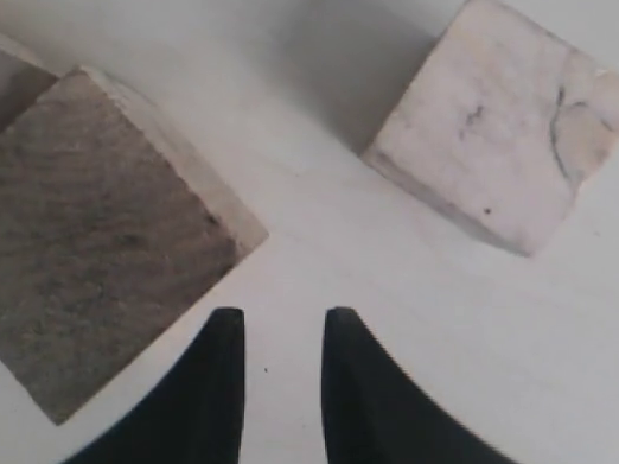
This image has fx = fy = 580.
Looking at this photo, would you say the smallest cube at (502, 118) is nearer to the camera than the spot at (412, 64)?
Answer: yes
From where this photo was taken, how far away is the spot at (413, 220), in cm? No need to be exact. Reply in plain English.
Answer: Around 16 centimeters.
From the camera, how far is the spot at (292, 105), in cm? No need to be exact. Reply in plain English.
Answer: Looks like 15 centimeters.
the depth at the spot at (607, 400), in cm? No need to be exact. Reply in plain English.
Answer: That's 16 centimeters.
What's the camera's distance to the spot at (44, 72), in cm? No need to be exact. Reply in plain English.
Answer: About 12 centimeters from the camera.
